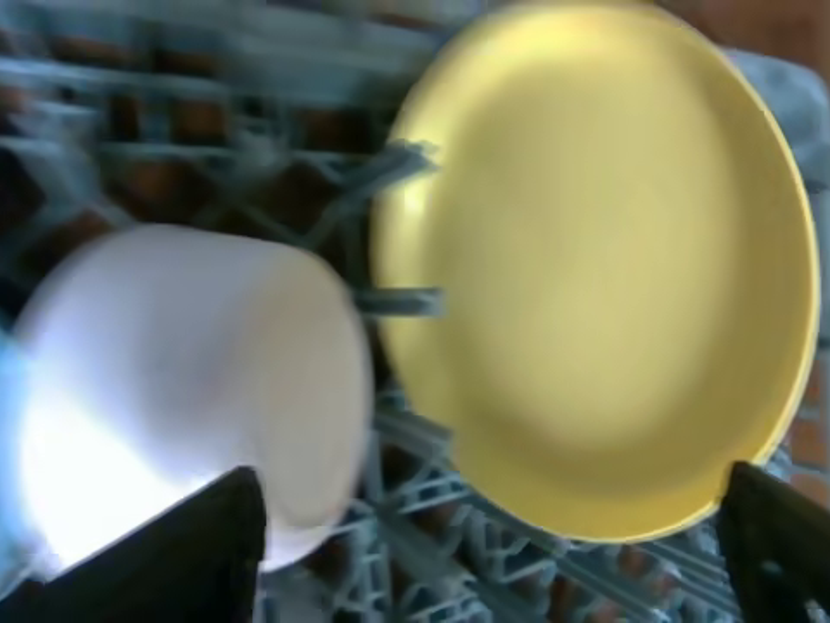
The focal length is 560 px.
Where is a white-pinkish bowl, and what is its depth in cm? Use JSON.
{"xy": [177, 407], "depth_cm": 14.2}
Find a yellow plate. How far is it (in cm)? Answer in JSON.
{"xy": [600, 260], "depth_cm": 22.8}
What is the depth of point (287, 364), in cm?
16.8
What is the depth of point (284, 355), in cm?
16.7
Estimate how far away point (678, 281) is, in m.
0.212
